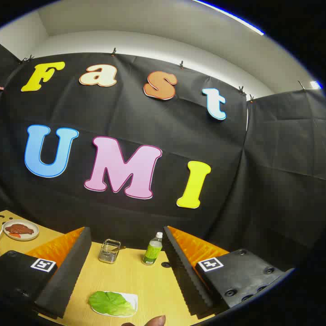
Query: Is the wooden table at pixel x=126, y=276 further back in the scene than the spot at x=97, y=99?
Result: nope
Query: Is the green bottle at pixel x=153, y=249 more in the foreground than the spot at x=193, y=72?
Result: yep
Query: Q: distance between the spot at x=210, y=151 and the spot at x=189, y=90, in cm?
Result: roughly 42.8cm
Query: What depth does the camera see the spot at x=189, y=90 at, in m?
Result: roughly 0.777m
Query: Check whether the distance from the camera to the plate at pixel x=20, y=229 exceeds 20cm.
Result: yep
